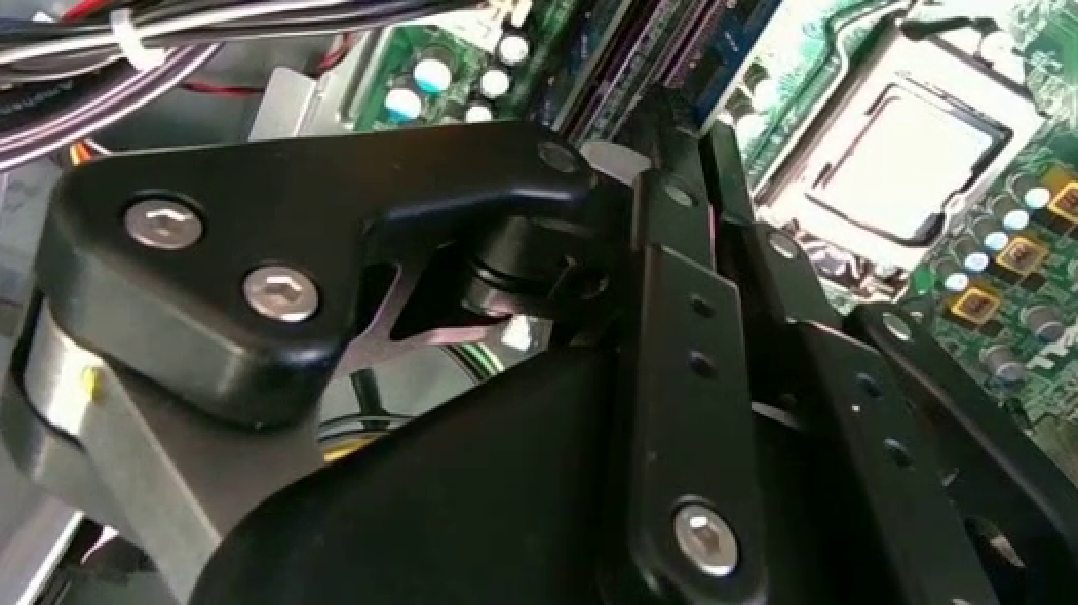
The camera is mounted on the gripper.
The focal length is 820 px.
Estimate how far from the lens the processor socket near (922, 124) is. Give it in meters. 0.187 m
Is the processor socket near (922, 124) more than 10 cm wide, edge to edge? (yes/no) no
